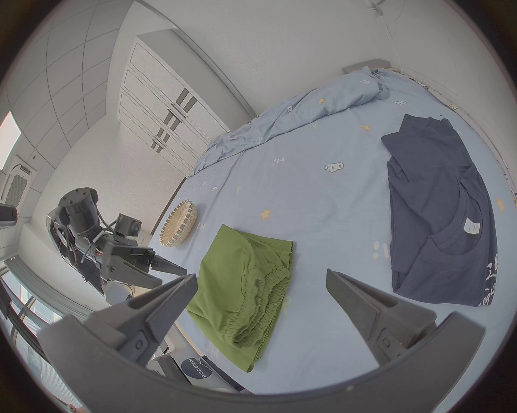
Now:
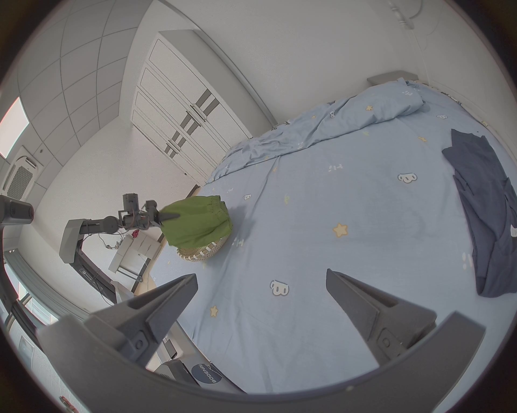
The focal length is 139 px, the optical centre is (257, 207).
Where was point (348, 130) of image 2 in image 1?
[301, 124]
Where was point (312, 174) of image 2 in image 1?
[260, 167]
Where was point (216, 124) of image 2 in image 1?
[196, 120]
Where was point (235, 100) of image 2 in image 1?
[212, 96]
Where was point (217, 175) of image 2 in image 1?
[196, 169]
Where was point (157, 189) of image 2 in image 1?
[146, 184]
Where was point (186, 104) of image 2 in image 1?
[167, 103]
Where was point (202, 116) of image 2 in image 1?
[183, 113]
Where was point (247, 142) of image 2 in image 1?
[223, 136]
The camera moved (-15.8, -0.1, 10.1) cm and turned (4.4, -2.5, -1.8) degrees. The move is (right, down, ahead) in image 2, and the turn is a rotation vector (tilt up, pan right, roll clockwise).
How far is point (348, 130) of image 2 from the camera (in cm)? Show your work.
Match in image 1: (301, 124)
Lens distortion: too large to triangulate
Depth ≈ 49.4 cm
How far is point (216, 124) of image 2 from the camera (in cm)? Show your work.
Match in image 1: (196, 120)
Lens distortion: too large to triangulate
Depth ≈ 132.9 cm
